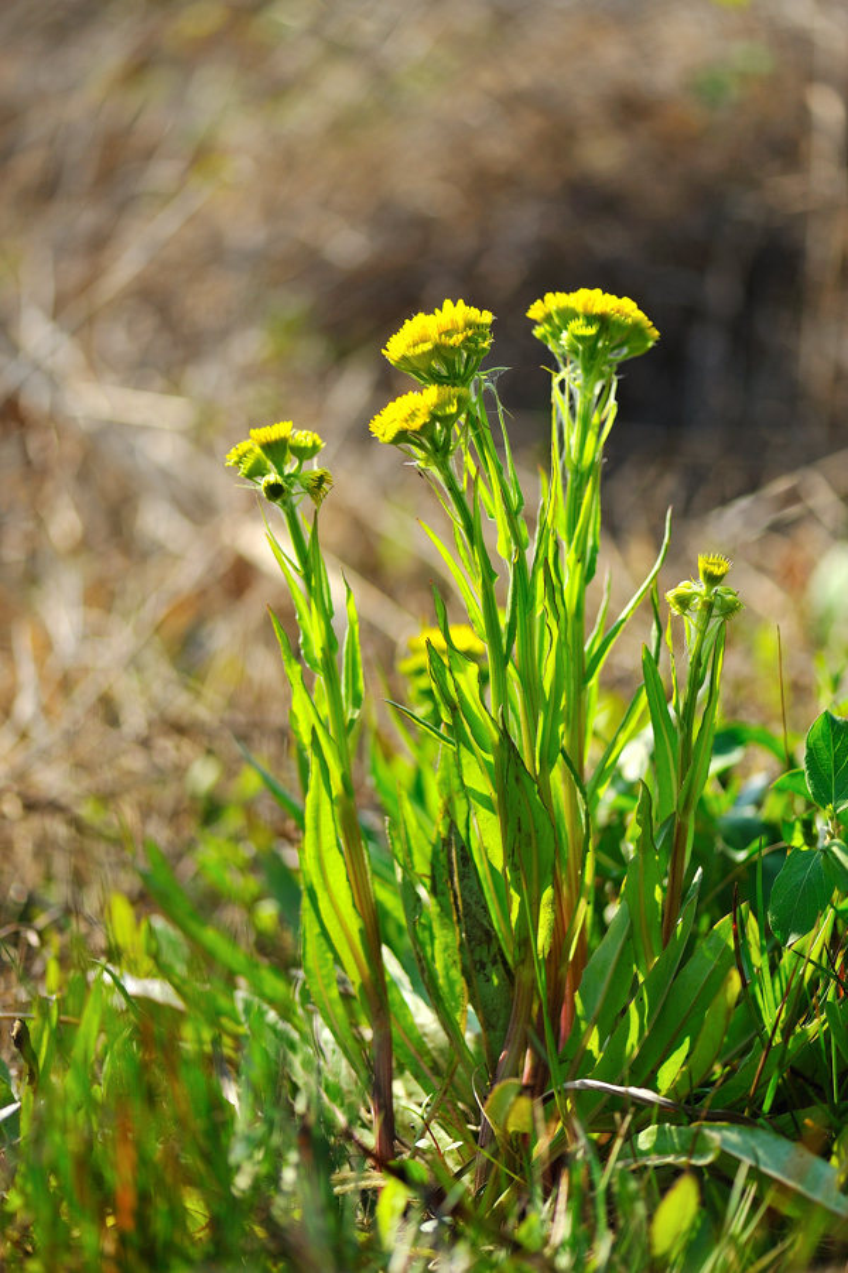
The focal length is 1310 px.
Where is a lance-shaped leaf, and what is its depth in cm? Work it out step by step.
Location: (332, 879)
Opposite edges: (313, 735), (366, 1009)
Apparent span = sqrt((366 - 313)^2 + (1009 - 735)^2) = 279 px
Physical span ≈ 9.1 cm
Depth = focal length * physical span / apparent span = 1310 * 9.1 / 279 = 42.7 cm
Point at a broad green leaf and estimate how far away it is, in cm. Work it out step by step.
Location: (479, 950)
Opposite edges: (451, 825), (493, 1071)
Apparent span = sqrt((493 - 451)^2 + (1071 - 825)^2) = 250 px
Physical span ≈ 7.9 cm
Depth = focal length * physical span / apparent span = 1310 * 7.9 / 250 = 41.4 cm
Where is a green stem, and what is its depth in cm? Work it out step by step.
Location: (352, 858)
Opposite edges: (290, 502), (392, 1157)
Apparent span = sqrt((392 - 290)^2 + (1157 - 502)^2) = 663 px
Physical span ≈ 21.4 cm
Depth = focal length * physical span / apparent span = 1310 * 21.4 / 663 = 42.3 cm
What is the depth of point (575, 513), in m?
0.42
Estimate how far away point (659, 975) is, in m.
0.40
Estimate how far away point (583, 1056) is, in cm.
41.4
